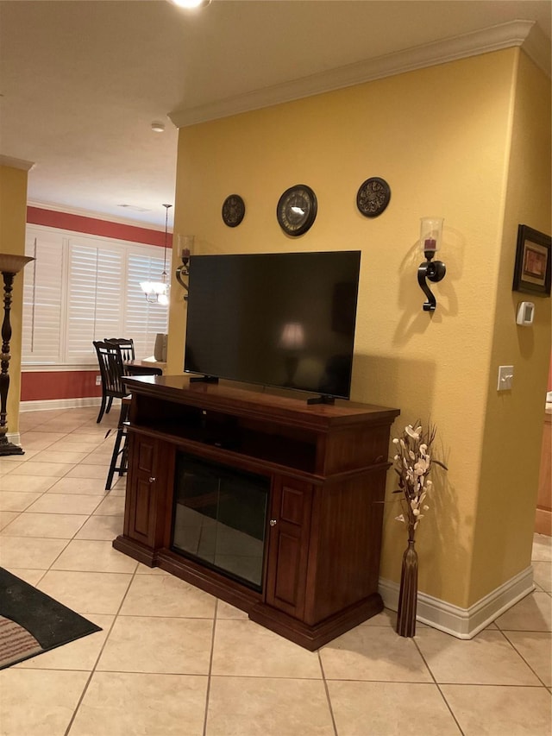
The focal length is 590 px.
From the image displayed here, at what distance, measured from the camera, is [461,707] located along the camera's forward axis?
2.07 meters

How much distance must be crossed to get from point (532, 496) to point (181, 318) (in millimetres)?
2281

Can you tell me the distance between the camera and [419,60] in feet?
8.68

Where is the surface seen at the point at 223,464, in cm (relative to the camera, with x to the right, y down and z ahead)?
(-26, 47, 287)

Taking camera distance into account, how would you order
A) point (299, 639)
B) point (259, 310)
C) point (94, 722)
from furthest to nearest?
point (259, 310)
point (299, 639)
point (94, 722)

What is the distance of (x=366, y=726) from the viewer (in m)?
1.94

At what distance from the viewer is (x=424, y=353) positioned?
2688 millimetres

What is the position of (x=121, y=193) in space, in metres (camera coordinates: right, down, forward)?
(-1.63, -1.83, 6.16)

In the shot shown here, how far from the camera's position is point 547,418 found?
3828 mm

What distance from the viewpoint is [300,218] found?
310 cm

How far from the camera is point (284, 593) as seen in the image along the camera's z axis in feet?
8.23

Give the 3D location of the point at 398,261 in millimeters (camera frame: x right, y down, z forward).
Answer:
(579, -500, 2766)

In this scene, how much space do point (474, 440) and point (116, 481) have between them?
2.97 meters

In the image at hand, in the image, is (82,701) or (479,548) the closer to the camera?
(82,701)

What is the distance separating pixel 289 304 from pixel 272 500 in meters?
0.91

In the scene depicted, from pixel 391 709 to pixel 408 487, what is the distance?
861mm

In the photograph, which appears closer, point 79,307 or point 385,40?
point 385,40

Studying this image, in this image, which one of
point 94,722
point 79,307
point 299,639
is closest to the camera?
point 94,722

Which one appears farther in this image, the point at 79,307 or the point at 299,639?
the point at 79,307

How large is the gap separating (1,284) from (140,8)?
3.43 metres

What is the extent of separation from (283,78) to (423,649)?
2.79 m

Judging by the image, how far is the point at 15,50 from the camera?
2.95 metres

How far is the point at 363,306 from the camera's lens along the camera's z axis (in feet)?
9.53
